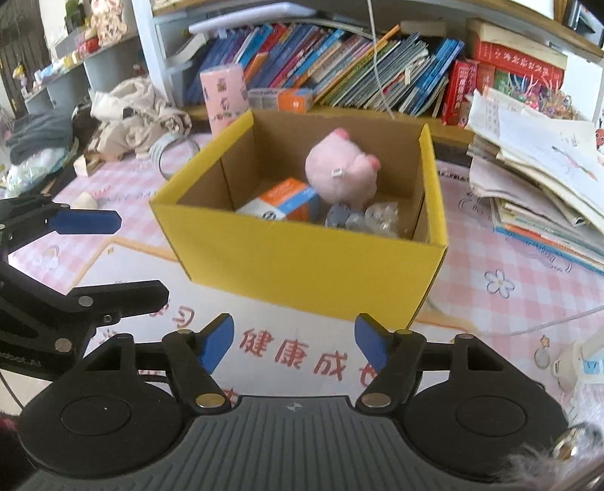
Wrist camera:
est. distance point (205, 482) to point (435, 181) (cm)	24.1
measured distance point (463, 366) to point (53, 296) (cm)	15.2
point (205, 482) or point (69, 215) in front	point (205, 482)
point (435, 181) range from camera (cm)	20.9
which farther point (463, 366) or point (234, 227)	point (234, 227)
point (208, 270) vs point (53, 296) nearer camera	point (53, 296)
point (208, 270) to point (69, 215) dist (cm)	15.0
